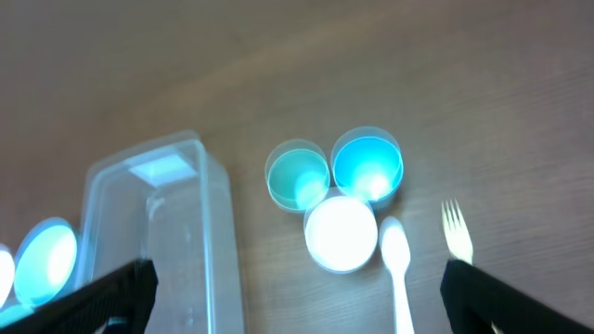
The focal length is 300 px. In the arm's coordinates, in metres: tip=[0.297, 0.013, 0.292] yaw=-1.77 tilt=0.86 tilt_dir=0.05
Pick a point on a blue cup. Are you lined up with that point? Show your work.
Blue cup: at (368, 166)
Going straight down, the gripper lands at: (364, 289)
Offset right in the picture ~ 0.018 m
Offset up in the picture ~ 0.141 m
Picture right, in the arm's axes = (cos(yaw), sin(yaw)) = (cos(-1.77), sin(-1.77)) = (-0.198, -0.980)
Picture up, in the arm's axes = (-sin(yaw), cos(yaw)) = (0.980, -0.198)
Move = offset right * picture right + offset up * picture up = 0.018 * (-0.198, -0.980) + 0.141 * (0.980, -0.198) = (0.135, -0.046) m
Goal = tip + move = (0.297, 0.013) + (0.135, -0.046) = (0.432, -0.033) m
Length of the move = sqrt(0.135**2 + (-0.046)**2) = 0.143 m
Lined up (within 0.02 m)? 0.143 >= 0.02, so no
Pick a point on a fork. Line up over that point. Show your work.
Fork: at (457, 233)
Going straight down, the gripper lands at: (364, 289)
Offset right in the picture ~ 0.112 m
Offset up in the picture ~ 0.061 m
Picture right, in the arm's axes = (cos(yaw), sin(yaw)) = (cos(-1.77), sin(-1.77)) = (-0.198, -0.980)
Picture up, in the arm's axes = (-sin(yaw), cos(yaw)) = (0.980, -0.198)
Move = offset right * picture right + offset up * picture up = 0.112 * (-0.198, -0.980) + 0.061 * (0.980, -0.198) = (0.038, -0.122) m
Goal = tip + move = (0.297, 0.013) + (0.038, -0.122) = (0.335, -0.109) m
Length of the move = sqrt(0.038**2 + (-0.122)**2) = 0.128 m
Lined up before the move (within 0.02 m)? 0.128 >= 0.02, so no
